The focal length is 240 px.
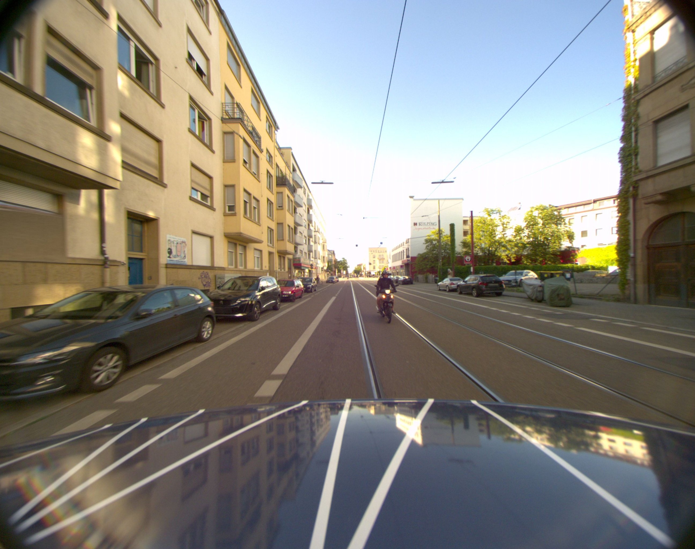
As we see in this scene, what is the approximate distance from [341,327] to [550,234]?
48.4 m

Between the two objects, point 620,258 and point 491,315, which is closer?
point 491,315

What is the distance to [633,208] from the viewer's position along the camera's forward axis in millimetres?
10788

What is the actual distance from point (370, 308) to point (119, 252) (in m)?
9.86

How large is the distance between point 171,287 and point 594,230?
69.3 meters

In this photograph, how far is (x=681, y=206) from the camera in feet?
30.3

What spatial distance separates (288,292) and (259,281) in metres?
4.77

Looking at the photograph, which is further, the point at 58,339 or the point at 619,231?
the point at 619,231

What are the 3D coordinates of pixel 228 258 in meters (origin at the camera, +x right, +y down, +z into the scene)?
(-7.51, -1.14, 15.27)

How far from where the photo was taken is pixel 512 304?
13.3m

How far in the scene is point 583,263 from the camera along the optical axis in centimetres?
3960

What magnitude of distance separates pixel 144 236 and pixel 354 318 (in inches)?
340

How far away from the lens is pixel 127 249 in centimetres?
875

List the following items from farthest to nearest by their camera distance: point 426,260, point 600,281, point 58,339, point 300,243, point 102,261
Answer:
point 426,260 → point 300,243 → point 600,281 → point 102,261 → point 58,339

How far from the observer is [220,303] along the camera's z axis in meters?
8.05

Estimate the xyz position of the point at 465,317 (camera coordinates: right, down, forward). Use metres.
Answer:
(4.47, 1.55, 9.36)

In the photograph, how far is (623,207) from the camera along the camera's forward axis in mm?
11047

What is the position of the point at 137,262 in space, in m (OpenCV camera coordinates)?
(-7.95, -0.55, 9.16)

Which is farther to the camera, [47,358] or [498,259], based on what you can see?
[498,259]

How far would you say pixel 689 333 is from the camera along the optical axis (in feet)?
21.4

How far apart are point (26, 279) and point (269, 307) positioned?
21.0 ft

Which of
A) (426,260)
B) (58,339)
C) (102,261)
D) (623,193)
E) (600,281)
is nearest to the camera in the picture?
(58,339)

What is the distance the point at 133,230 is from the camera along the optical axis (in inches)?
368
